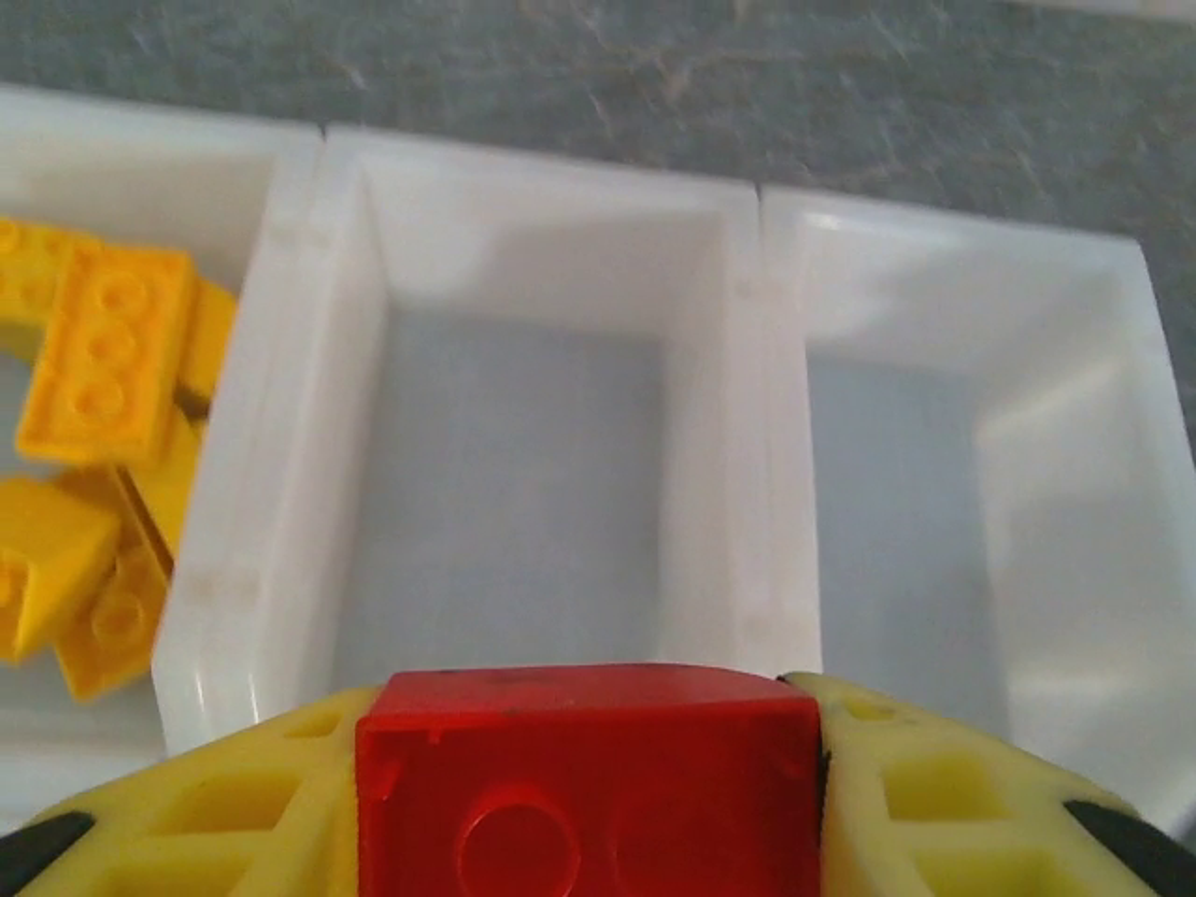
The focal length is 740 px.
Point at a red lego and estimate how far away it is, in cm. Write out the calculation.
Position in the image: (641, 780)
Edge pixels: (357, 781), (815, 781)
Span in the image = 815 - 357 = 458 px
Actual span ≈ 4.2 cm
Depth = focal length · actual span / span in the image = 740 · 4.2 / 458 = 6.8 cm
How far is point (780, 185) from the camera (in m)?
0.313
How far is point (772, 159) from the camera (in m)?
0.317
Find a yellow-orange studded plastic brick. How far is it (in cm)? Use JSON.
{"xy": [101, 391], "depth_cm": 19.7}
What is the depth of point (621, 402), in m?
0.264
